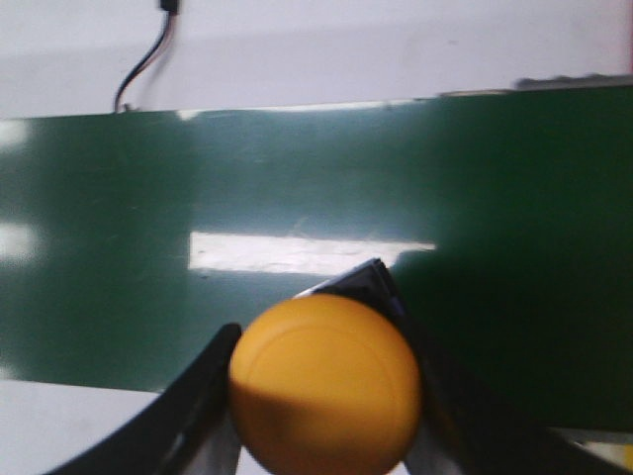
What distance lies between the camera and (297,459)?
0.275 ft

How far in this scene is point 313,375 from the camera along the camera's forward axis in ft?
0.280

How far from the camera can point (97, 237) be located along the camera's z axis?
10.62 inches

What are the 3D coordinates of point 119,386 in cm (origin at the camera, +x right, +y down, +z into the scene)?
(-10.3, 8.5, 26.0)

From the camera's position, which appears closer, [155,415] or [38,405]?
[155,415]

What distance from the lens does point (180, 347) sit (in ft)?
0.830

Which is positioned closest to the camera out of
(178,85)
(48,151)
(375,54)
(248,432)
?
(248,432)

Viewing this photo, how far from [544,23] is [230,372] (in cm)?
28.8

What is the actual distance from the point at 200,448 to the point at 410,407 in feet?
0.118

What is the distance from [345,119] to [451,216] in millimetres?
69

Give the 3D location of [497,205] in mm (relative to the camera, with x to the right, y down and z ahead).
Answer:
(83, -9, 220)

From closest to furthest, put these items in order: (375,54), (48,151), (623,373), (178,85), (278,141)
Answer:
(623,373) < (278,141) < (48,151) < (375,54) < (178,85)

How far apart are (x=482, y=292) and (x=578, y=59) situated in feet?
0.522

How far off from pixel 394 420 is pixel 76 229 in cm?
24.2

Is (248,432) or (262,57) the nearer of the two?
(248,432)

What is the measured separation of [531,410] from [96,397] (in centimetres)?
28.0

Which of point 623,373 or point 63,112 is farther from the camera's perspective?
point 63,112

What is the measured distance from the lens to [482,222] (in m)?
0.221

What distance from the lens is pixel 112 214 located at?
269mm

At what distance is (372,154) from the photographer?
23.6cm

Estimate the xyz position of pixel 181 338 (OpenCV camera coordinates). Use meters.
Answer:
(-0.068, 0.058, 0.253)

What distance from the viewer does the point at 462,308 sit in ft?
0.724

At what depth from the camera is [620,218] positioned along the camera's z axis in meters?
0.208
